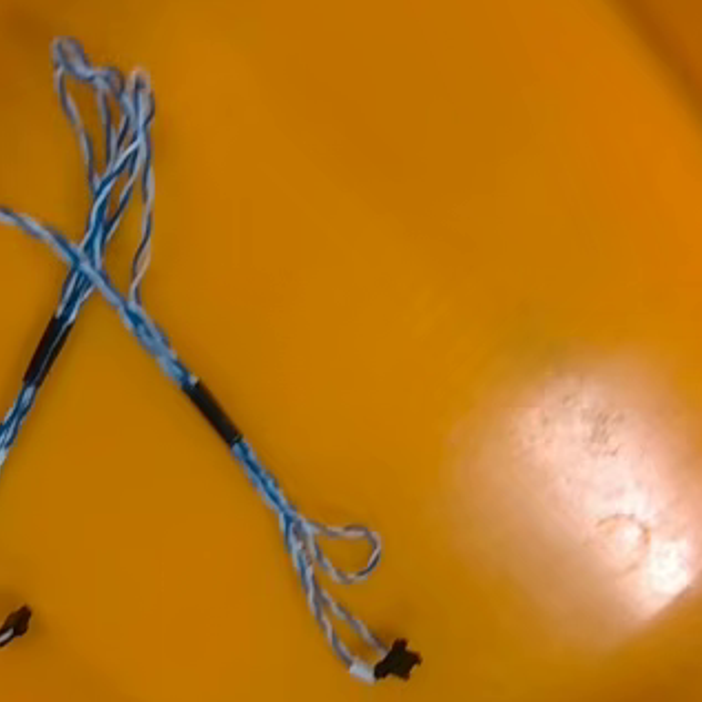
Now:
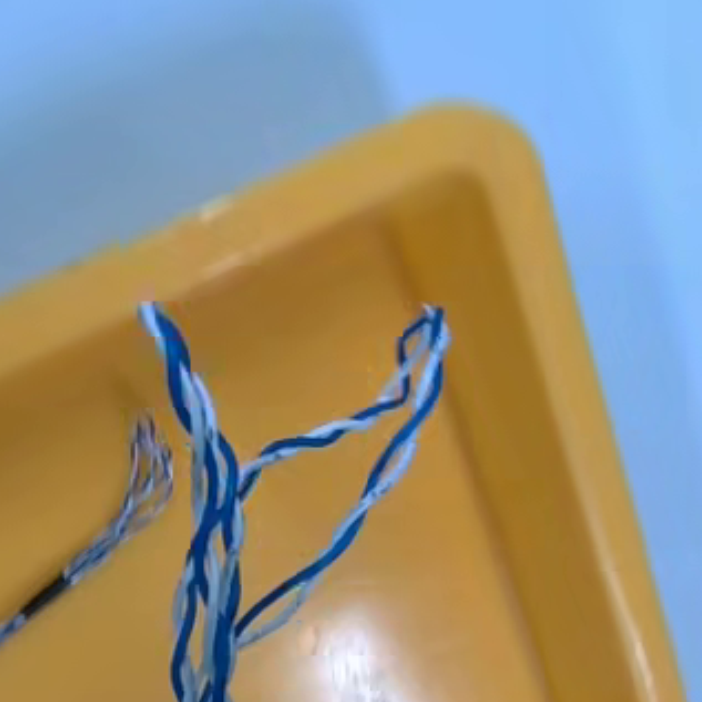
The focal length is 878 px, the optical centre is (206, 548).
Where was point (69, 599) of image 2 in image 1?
[77, 344]
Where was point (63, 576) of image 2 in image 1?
[57, 317]
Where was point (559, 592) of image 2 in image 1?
out of view
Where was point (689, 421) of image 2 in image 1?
out of view
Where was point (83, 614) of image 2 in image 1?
[101, 359]
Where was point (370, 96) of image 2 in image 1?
out of view
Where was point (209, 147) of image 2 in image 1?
out of view
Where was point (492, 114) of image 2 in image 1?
out of view
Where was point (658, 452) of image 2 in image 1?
out of view
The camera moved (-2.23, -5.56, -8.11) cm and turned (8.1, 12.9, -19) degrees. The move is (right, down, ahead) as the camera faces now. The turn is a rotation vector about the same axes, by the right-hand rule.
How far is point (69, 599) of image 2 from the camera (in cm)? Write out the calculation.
Same point in image 1: (77, 344)
Lens distortion: small
With the camera's turn undone = (77, 344) rotated by (-8.1, -12.9, 19) degrees = (-69, 398)
Disparity in y = 398 - 599 = -201 px
Pixels from centre = 398 - 548 = -150 px
Depth = (focal length * move down - pixels from centre * move ahead) / disparity = (878 * (-5.56) - (-150) * (-8.11)) / (-201) = (-4881.68 - 1216.5) / (-201) = -6098.18 / (-201) = 30.3 cm
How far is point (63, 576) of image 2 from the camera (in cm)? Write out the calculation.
Same point in image 1: (57, 317)
Lens distortion: small
With the camera's turn undone = (57, 317) rotated by (-8.1, -12.9, 19) degrees = (-79, 366)
Disparity in y = 366 - 576 = -210 px
Pixels from centre = 366 - 548 = -182 px
Depth = (focal length * move down - pixels from centre * move ahead) / disparity = (878 * (-5.56) - (-182) * (-8.11)) / (-210) = (-4881.68 - 1476.02) / (-210) = -6357.7 / (-210) = 30.3 cm
